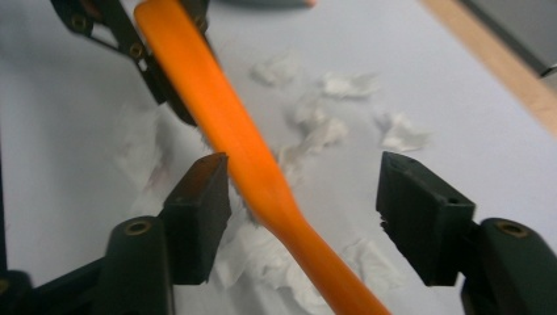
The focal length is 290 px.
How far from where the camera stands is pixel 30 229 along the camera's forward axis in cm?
20.1

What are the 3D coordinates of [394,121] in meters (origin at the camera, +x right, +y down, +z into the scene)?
(0.112, -0.034, 0.273)

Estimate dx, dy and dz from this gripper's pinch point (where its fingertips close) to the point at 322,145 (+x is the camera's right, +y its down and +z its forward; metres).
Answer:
(0.032, -0.018, 0.148)

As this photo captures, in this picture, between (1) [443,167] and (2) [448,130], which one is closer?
(1) [443,167]

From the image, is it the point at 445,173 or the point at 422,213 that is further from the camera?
the point at 445,173

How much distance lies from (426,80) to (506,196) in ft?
0.47

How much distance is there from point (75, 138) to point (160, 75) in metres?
0.15

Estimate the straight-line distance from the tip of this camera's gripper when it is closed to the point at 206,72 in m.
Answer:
0.06

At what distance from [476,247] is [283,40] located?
306 millimetres

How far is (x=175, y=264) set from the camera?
0.07m

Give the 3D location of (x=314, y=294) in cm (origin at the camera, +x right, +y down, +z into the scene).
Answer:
(2.4, 9.2, 19.0)

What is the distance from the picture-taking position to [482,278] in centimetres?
6.3

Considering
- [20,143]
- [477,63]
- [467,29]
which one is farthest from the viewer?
[467,29]

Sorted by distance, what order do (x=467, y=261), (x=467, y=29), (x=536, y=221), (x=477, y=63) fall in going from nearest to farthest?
(x=467, y=261)
(x=536, y=221)
(x=477, y=63)
(x=467, y=29)

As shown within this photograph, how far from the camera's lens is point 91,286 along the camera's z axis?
2.42 inches

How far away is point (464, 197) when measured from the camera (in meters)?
0.07

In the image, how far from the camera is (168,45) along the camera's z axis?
0.398ft

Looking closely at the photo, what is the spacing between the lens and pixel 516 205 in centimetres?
26.5

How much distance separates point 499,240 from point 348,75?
10.88 inches

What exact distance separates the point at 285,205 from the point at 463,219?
0.179 ft

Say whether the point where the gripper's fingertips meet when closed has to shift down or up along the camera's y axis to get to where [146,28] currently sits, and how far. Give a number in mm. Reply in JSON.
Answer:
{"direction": "up", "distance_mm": 62}

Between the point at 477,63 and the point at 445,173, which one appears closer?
the point at 445,173

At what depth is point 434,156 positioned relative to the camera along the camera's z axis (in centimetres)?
27.8

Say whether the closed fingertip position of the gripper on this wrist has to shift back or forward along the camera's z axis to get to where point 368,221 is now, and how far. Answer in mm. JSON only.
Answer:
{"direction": "forward", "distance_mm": 125}

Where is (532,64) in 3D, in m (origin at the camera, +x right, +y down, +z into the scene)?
(1.243, -0.450, 1.385)

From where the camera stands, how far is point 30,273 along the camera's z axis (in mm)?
189
